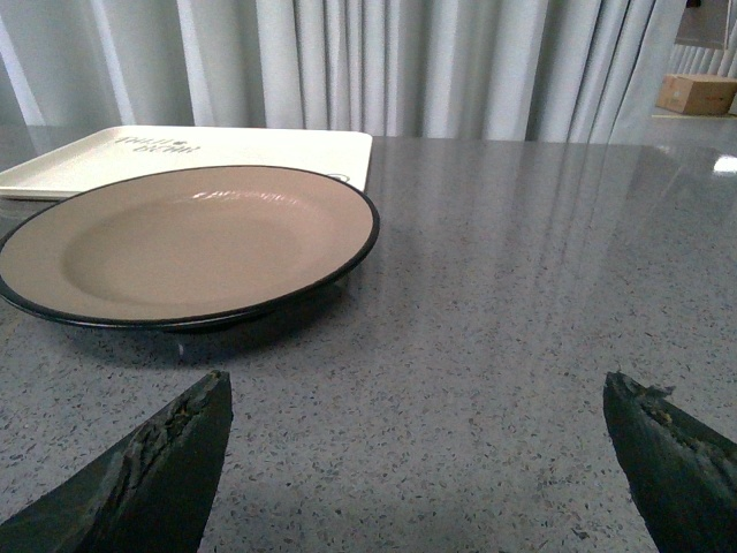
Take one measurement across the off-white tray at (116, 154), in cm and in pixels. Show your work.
Physical size ≈ 40.0 cm
Edge pixels: (22, 164), (369, 155)
Size in pixels = √((369 − 22)² + (164 − 155)²) = 347 px
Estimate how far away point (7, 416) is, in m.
0.21
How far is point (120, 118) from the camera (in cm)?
72.6
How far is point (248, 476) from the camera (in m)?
0.19
